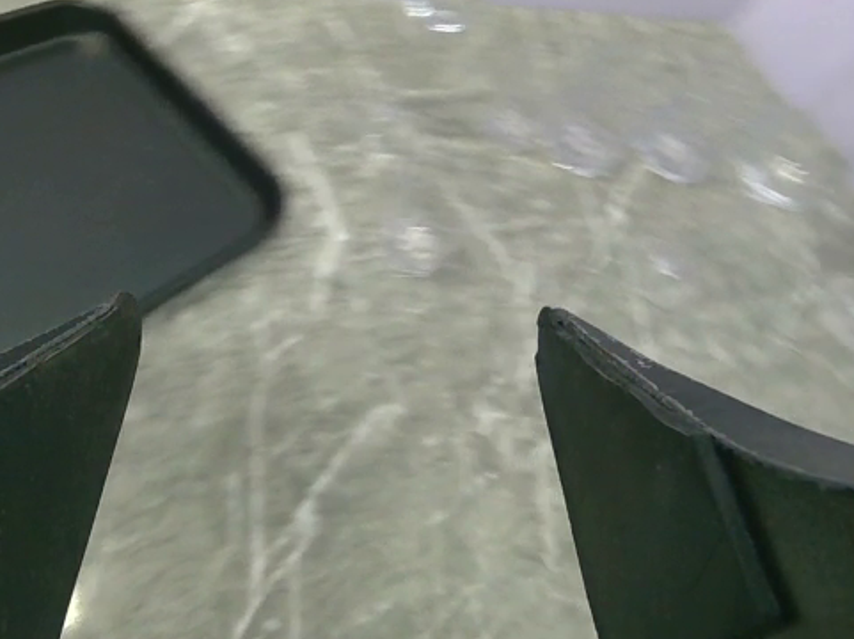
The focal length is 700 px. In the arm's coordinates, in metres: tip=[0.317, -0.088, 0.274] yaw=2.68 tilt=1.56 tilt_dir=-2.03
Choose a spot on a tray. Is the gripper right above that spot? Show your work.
Tray: at (52, 174)
Going straight down, the gripper lands at: (189, 582)
Gap right in the image ≈ -0.127 m
Gap up in the image ≈ 0.227 m
Image right, in the arm's axes = (cos(yaw), sin(yaw)) = (cos(2.68), sin(2.68)) = (-0.895, 0.445)
Image up, in the arm's axes = (-sin(yaw), cos(yaw)) = (-0.445, -0.895)
Move = gap right × image right + gap up × image up = -0.127 × (-0.895, 0.445) + 0.227 × (-0.445, -0.895) = (0.013, -0.260) m
New position = tip + move = (0.317, -0.088) + (0.013, -0.260) = (0.330, -0.348) m
Distance to move = √(0.013² + (-0.260)²) = 0.260 m
Lined up (within 0.02 m)? 0.260 ≥ 0.02, so no
